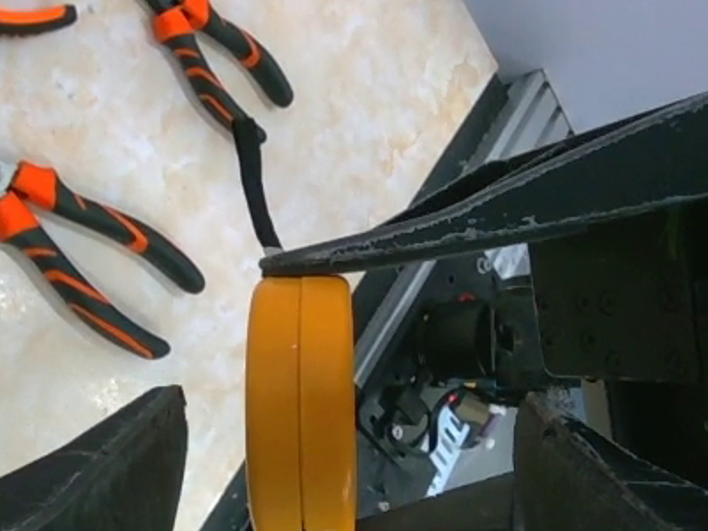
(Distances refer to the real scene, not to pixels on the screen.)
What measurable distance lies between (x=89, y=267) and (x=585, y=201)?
0.323m

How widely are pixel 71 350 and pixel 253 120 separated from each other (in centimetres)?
18.1

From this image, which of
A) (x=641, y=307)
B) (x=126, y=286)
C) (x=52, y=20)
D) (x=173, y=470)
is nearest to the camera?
(x=173, y=470)

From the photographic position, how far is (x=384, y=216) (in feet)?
1.907

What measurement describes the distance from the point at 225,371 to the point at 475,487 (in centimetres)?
30.5

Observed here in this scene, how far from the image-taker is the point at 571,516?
0.107 m

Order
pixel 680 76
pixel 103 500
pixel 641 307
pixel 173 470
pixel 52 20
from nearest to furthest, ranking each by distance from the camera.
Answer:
pixel 103 500
pixel 173 470
pixel 641 307
pixel 52 20
pixel 680 76

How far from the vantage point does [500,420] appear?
0.659 metres

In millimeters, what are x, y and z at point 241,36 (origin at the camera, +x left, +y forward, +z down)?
(70, 479, -141)

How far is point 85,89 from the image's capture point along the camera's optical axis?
42.1 cm

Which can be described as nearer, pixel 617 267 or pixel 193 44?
pixel 617 267

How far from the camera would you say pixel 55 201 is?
384 millimetres

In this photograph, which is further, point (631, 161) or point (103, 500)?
point (631, 161)

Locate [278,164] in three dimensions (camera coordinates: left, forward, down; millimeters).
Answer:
(51, 513, -66)

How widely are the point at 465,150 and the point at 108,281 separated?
366mm

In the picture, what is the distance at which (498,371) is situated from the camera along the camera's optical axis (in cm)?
51.6

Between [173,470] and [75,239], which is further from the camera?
[75,239]

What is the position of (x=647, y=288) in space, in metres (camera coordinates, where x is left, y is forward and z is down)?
(-0.067, 0.175, 0.005)

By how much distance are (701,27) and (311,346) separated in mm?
622

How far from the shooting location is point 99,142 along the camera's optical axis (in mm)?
424

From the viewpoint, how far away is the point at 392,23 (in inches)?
24.09

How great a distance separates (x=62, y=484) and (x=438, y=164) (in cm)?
56.6

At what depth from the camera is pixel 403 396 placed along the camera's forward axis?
561 millimetres
